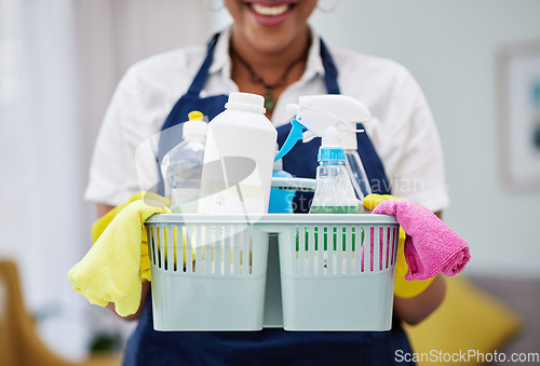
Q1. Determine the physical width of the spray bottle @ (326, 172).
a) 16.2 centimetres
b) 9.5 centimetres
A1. b)

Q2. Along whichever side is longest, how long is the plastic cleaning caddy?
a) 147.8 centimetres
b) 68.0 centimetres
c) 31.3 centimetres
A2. c)

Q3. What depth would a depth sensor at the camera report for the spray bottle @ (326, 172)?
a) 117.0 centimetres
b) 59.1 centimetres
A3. a)

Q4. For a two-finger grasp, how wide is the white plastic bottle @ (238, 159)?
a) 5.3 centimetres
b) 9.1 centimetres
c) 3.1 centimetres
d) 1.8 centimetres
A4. b)

